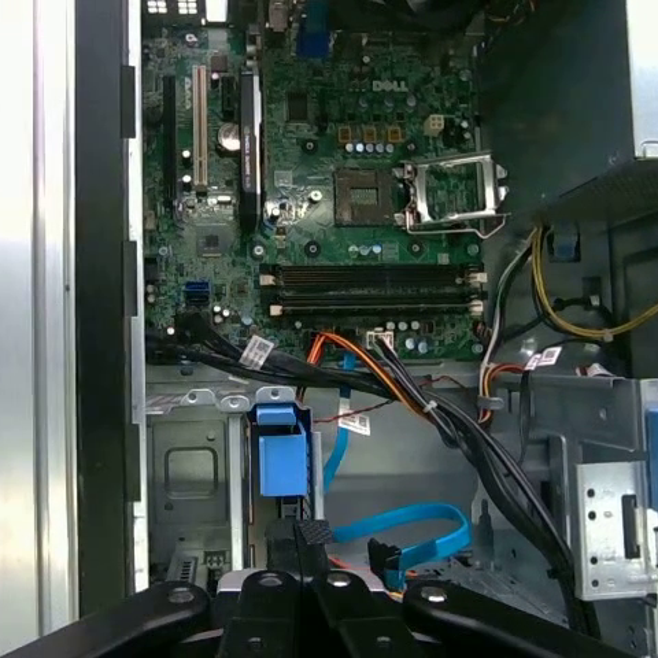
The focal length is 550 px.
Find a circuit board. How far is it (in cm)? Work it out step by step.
Location: (347, 115)
Edges: (312, 61), (312, 331)
Apparent size = 331 - 61 = 270 px
Actual size ≈ 19.9 cm
Depth = focal length × actual size / apparent size = 550 × 19.9 / 270 = 40.5 cm
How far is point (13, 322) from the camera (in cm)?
39.0
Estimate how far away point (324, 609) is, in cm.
10.8
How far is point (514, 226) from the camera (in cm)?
38.8
